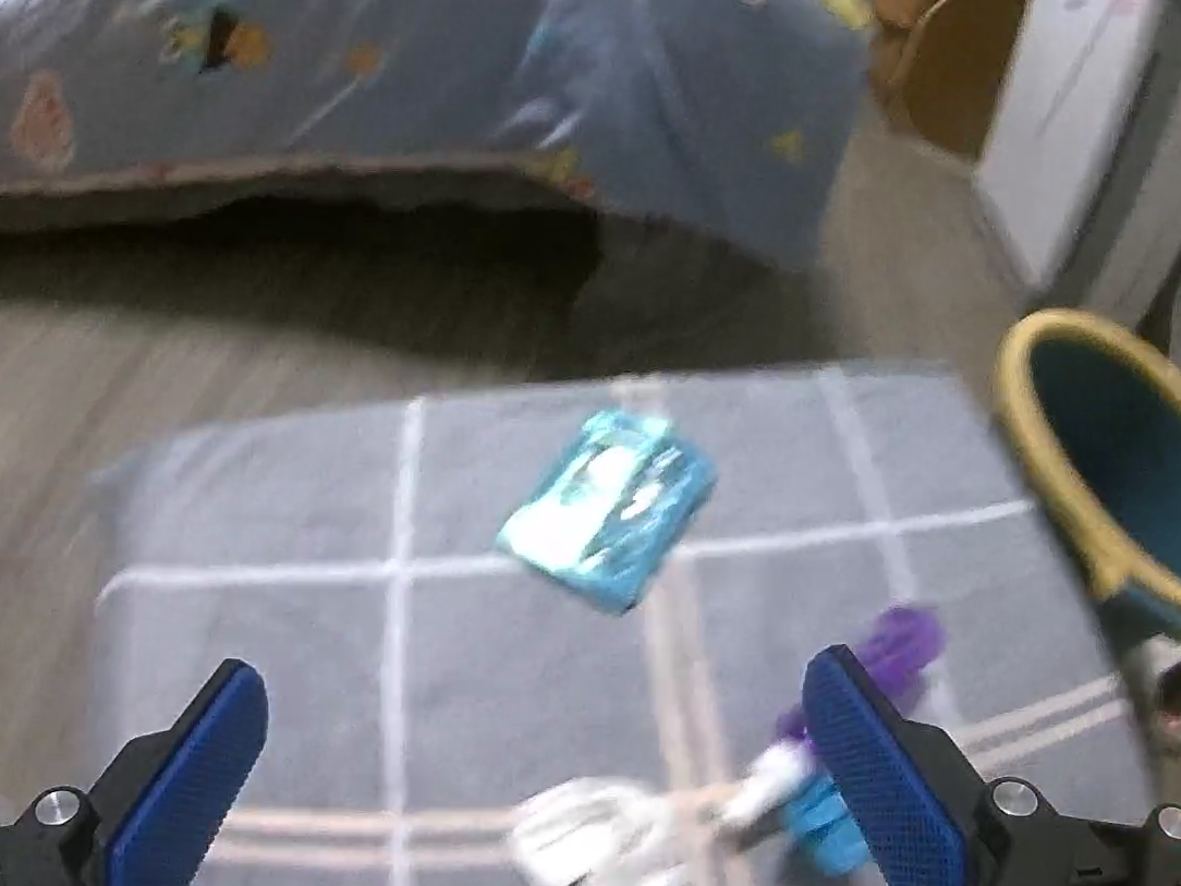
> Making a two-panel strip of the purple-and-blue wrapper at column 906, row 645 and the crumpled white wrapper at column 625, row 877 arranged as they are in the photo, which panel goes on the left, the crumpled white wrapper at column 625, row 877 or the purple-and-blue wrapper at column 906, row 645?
the crumpled white wrapper
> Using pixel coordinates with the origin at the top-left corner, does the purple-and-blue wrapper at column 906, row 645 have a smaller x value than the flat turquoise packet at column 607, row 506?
no
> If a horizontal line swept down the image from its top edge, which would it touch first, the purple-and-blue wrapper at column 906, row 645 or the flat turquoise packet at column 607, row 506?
the flat turquoise packet
